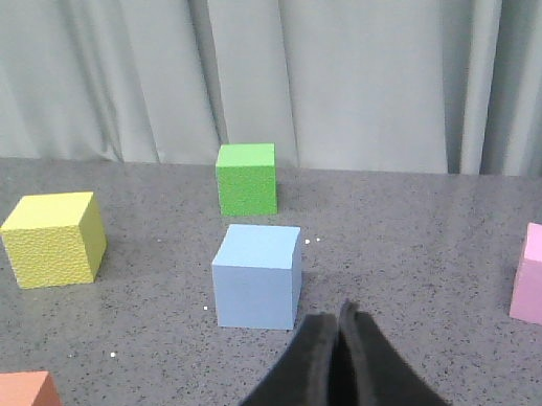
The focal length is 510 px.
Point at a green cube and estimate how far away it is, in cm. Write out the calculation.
Position in the image: (245, 166)
Edges: (244, 145), (247, 215)
Apparent span = sqrt((247 - 244)^2 + (215 - 145)^2) = 70 px
Physical span: about 8.0 cm
Distance = focal length * physical span / apparent span = 510 * 8.0 / 70 = 58.3 cm
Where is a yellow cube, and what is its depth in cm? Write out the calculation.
Position in the image: (54, 240)
Edges: (49, 194), (58, 285)
Apparent span = sqrt((58 - 49)^2 + (285 - 194)^2) = 91 px
Physical span: about 8.3 cm
Distance = focal length * physical span / apparent span = 510 * 8.3 / 91 = 46.5 cm
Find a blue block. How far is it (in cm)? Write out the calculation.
Position in the image: (256, 266)
Edges: (254, 328), (259, 225)
Apparent span = sqrt((259 - 254)^2 + (328 - 225)^2) = 103 px
Physical span: about 8.3 cm
Distance = focal length * physical span / apparent span = 510 * 8.3 / 103 = 41.1 cm
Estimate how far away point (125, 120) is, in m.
0.668
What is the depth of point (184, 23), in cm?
59.4
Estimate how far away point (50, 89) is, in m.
0.646
